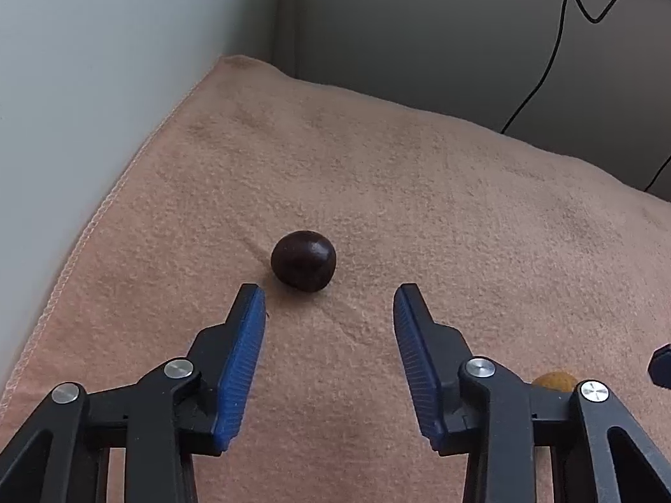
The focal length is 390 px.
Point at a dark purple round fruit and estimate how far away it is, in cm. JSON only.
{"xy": [303, 260], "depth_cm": 14.7}
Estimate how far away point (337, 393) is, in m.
0.127
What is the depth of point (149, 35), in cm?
15.6
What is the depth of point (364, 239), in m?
0.176
